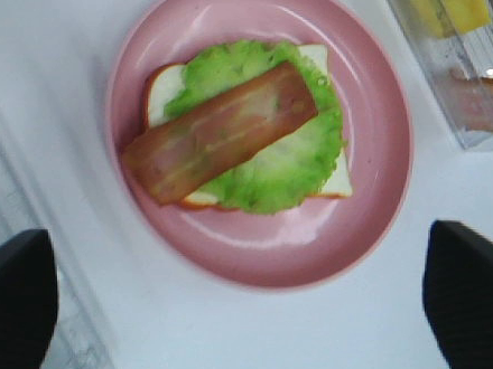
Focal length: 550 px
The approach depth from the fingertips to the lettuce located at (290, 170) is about 21.4 centimeters.
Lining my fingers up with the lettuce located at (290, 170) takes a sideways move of 3.7 centimeters right.
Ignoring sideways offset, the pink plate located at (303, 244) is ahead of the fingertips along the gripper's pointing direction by 21.1 centimeters.
